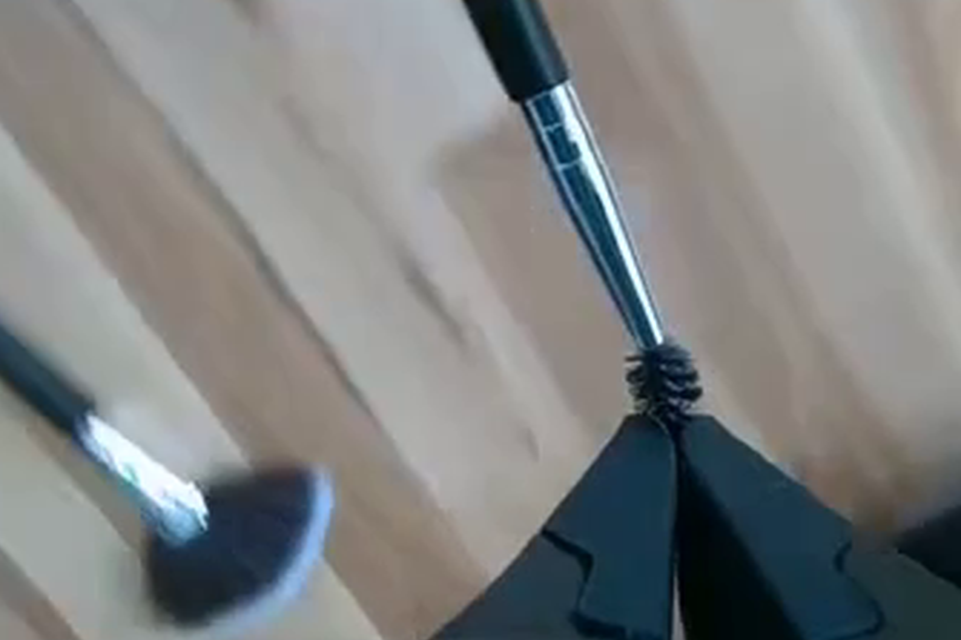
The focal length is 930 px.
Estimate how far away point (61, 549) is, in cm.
30.1
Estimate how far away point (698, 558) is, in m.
0.086
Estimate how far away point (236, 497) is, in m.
0.300
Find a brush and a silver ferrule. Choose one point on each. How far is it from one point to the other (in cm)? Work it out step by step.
Brush: pixel (236, 529), depth ≈ 29.9 cm
Silver ferrule: pixel (170, 503), depth ≈ 29.8 cm
Offset in the image plane ≈ 2.3 cm
Depth offset = 29.9 - 29.8 = 0.1 cm
Total distance = √(offset in the image plane² + depth offset²) = √(2.3² + 0.1²) = 2.3 cm
